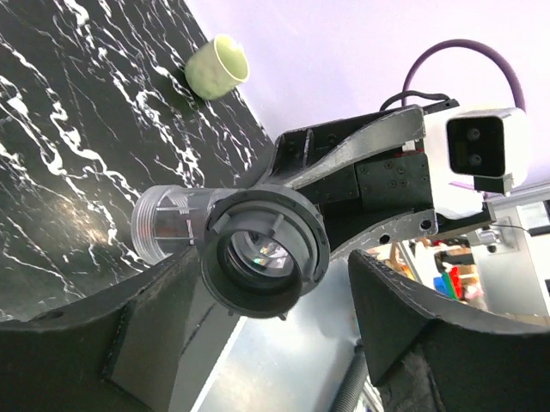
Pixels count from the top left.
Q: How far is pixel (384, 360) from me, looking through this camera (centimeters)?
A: I'd estimate 9.5 centimeters.
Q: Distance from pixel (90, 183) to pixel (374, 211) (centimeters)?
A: It comes to 34.6 centimeters.
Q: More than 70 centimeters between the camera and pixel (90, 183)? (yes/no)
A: No.
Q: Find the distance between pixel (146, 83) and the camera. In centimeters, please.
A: It's roughly 52.7 centimeters from the lens.
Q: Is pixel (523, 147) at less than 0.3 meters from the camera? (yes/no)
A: Yes.
